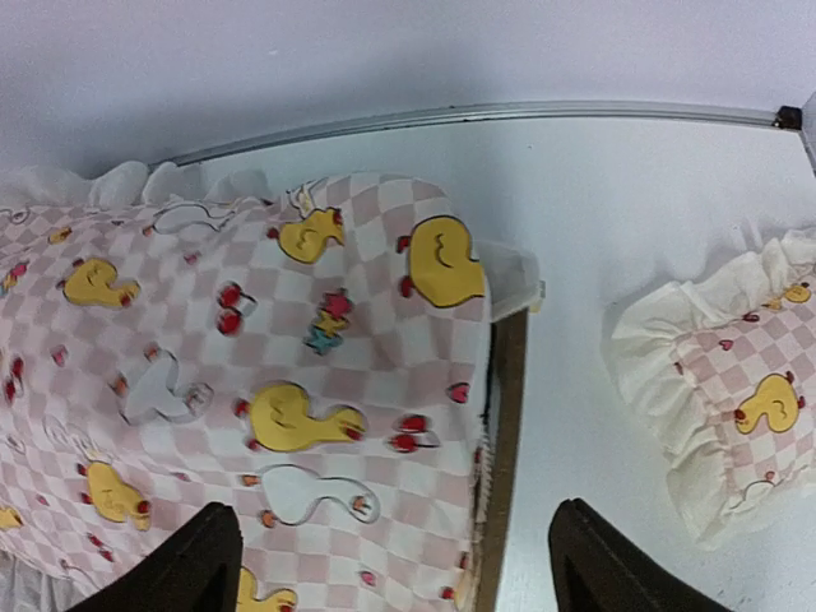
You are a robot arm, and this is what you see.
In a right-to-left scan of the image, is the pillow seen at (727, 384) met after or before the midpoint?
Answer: Before.
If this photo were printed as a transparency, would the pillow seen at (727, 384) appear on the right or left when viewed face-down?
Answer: Left.
